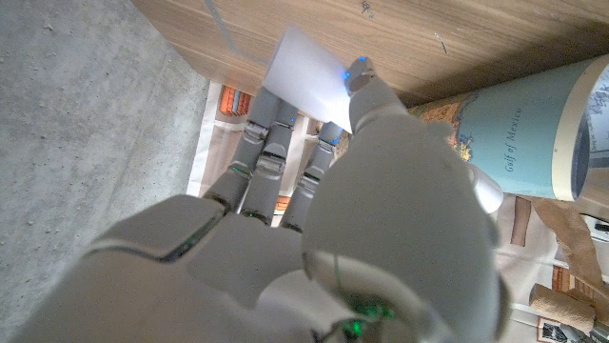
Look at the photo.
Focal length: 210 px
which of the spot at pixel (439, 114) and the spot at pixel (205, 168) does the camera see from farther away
spot at pixel (205, 168)

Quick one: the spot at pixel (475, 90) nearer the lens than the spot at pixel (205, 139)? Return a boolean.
True

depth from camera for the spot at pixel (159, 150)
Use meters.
0.669

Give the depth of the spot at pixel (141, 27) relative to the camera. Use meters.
0.496

